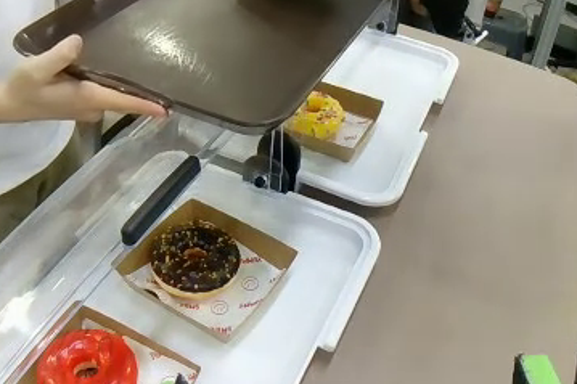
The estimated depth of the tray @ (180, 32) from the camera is 54 cm.
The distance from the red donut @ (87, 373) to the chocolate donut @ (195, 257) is 17 cm.
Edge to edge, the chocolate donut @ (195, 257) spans 9 cm.
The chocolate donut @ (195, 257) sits 58 cm from the camera.
